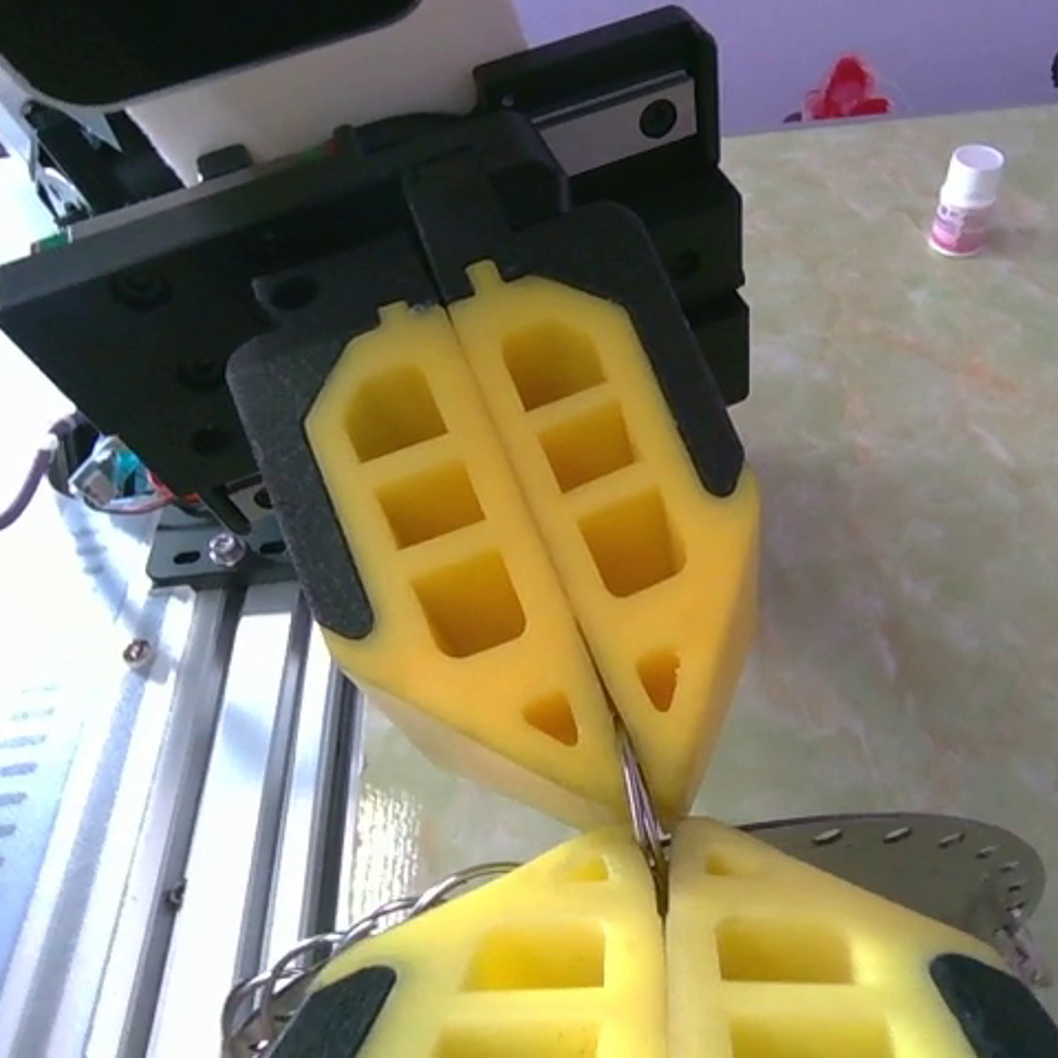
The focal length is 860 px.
[request] Range to the small white bottle at (x=975, y=170)? (Unit: centimetres)
[reply] approx. 43.0 cm
[request] need width of the small white bottle at (x=975, y=170)
(Unit: centimetres)
[reply] approx. 2.8 cm
